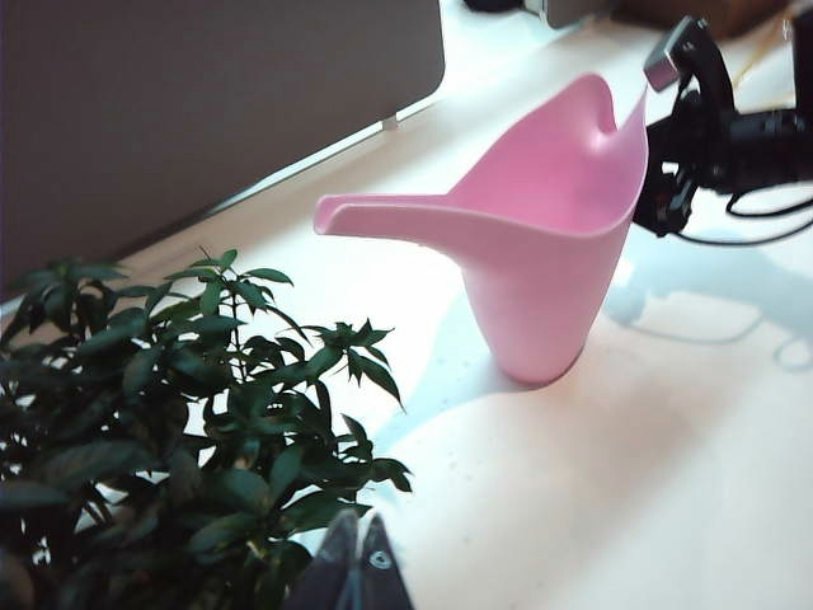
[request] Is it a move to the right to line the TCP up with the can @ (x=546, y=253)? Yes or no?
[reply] Yes.
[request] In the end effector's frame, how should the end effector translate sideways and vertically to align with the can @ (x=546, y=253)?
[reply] 0.091m to the right / 0.072m down.
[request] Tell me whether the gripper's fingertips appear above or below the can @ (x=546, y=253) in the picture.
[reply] Below.
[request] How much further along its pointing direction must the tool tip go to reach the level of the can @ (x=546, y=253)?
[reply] 0.281m.
